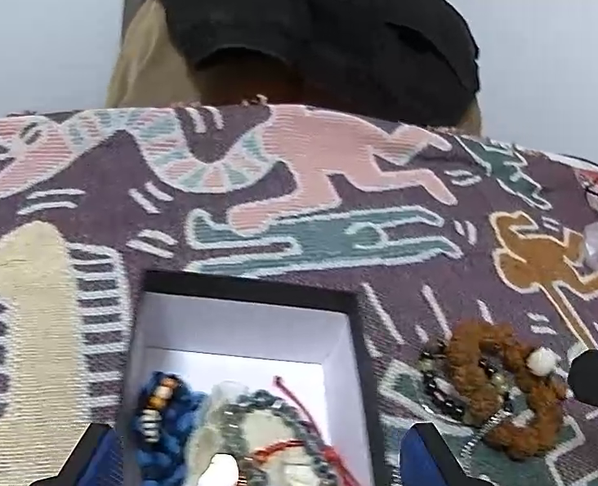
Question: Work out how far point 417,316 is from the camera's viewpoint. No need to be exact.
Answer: 0.33m

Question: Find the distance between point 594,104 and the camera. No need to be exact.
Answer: 0.97m

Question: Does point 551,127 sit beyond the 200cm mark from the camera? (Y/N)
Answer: N

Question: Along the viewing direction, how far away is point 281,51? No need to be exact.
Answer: 0.58m

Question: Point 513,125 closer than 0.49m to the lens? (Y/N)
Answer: N

